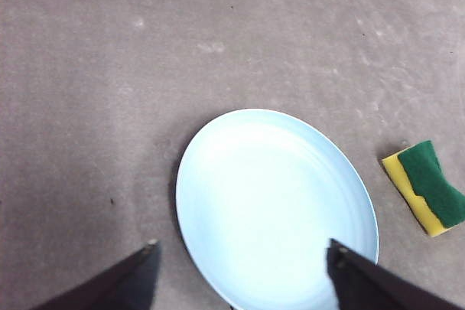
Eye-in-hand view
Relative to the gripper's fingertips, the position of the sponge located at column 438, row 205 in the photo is higher.
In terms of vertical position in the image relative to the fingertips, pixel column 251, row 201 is further up.
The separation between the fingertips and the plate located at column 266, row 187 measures 8.0 inches.
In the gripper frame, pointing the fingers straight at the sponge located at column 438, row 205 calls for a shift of 8.5 inches right and 3.5 inches down.
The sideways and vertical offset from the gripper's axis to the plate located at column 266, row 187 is 0.8 inches right and 2.0 inches down.
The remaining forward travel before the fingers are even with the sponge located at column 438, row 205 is 9.4 inches.
